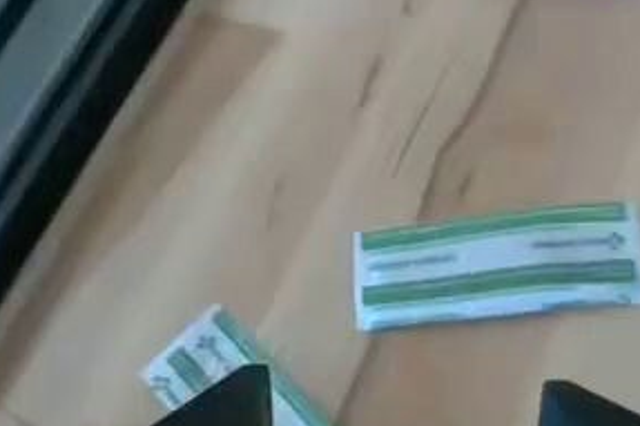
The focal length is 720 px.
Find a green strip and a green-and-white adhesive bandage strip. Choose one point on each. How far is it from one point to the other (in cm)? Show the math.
Green strip: pixel (587, 213), depth ≈ 22.6 cm
Green-and-white adhesive bandage strip: pixel (547, 257), depth ≈ 22.3 cm
Offset in the image plane ≈ 1.9 cm
Depth offset = 22.6 - 22.3 = 0.3 cm
Distance = sqrt(offset in the image plane^2 + depth offset^2) = sqrt(1.9^2 + 0.3^2) = 1.9 cm
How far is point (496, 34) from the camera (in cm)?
25.8
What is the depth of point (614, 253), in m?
0.219
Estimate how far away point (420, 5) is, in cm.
27.0
